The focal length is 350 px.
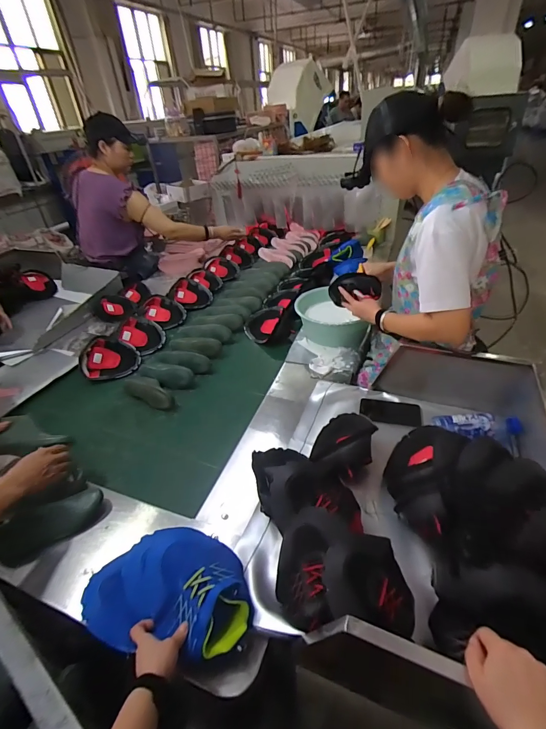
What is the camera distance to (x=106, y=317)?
5.224 ft

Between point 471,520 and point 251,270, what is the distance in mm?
1622

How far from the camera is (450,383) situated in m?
1.00

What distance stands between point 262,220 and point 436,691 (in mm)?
2524

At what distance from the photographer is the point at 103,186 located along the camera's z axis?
1715 mm

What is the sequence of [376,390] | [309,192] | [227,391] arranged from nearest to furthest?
[376,390] → [227,391] → [309,192]

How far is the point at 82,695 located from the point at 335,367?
1006 millimetres

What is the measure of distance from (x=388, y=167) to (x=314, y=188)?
1.46 metres

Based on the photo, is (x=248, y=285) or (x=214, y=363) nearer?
(x=214, y=363)

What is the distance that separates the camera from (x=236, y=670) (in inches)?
23.02

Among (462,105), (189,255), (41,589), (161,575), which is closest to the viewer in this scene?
(161,575)

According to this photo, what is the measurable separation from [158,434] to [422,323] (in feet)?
2.68

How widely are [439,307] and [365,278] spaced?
0.903 feet

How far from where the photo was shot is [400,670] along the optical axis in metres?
1.08

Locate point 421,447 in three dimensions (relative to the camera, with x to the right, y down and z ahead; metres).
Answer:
(0.351, 0.195, 0.828)

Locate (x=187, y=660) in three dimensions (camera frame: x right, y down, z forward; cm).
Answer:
(-13.3, 46.2, 54.7)

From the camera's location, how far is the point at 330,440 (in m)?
0.94

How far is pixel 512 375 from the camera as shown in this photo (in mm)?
920

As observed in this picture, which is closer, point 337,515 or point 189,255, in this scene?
point 337,515

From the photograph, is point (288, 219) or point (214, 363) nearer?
point (214, 363)

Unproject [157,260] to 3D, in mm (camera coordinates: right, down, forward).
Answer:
(-676, -607, 2044)

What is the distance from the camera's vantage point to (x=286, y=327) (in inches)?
55.74

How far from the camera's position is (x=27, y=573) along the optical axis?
752 mm
